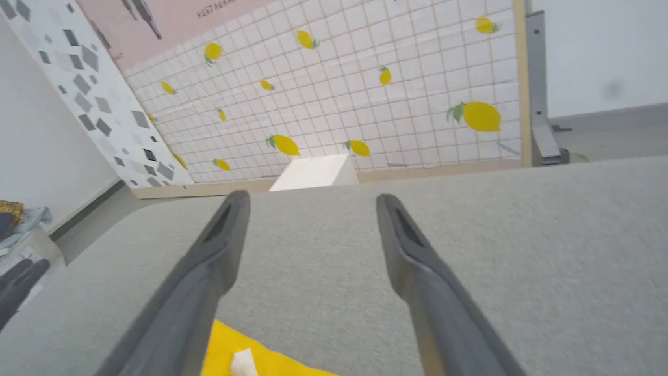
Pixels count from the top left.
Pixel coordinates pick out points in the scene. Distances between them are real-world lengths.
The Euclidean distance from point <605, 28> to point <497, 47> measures twenty-eight centimetres.
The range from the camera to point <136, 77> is one hundred eleven centimetres.
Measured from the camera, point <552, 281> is twenty-five centimetres away.
